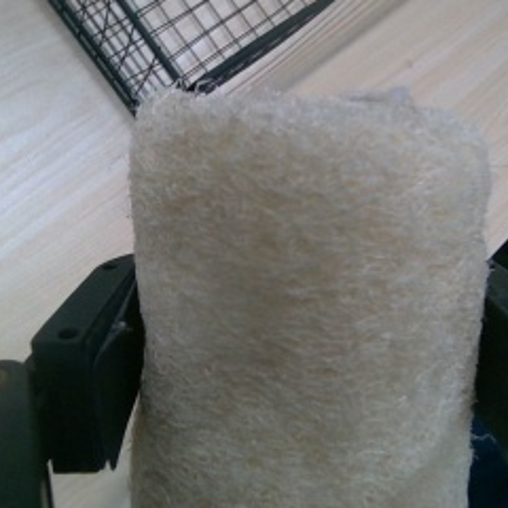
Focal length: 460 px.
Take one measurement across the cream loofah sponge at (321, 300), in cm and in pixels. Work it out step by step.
Actual size ≈ 5.5 cm
Endpoints: (142, 300), (481, 300)
Size in pixels = 481 - 142 = 339 px
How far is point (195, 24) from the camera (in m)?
0.250
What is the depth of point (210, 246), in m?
0.067
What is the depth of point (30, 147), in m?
0.222
